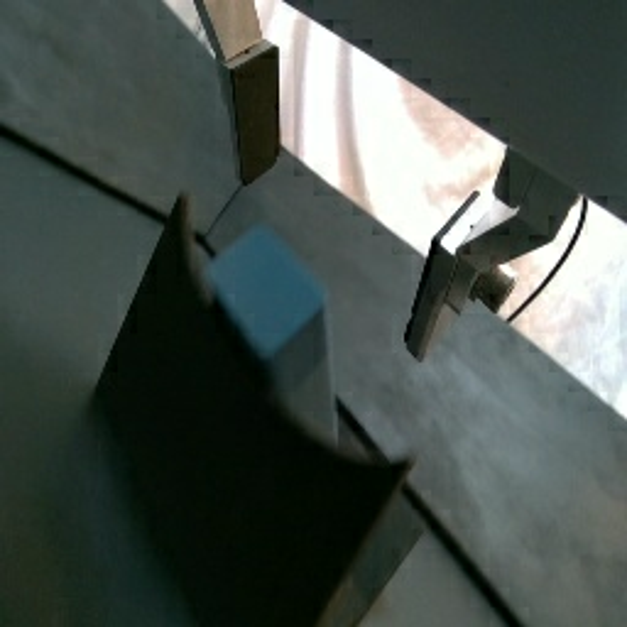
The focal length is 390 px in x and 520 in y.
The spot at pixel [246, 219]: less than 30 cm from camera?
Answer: No
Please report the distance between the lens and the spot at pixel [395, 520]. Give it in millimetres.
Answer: 186 mm
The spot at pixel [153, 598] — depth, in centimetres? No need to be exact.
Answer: 12 cm
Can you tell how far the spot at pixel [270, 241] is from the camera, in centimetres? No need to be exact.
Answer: 14 cm
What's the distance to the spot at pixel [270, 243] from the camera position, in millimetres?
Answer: 138 mm
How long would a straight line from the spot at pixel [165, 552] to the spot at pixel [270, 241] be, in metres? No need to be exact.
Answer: 0.09 m
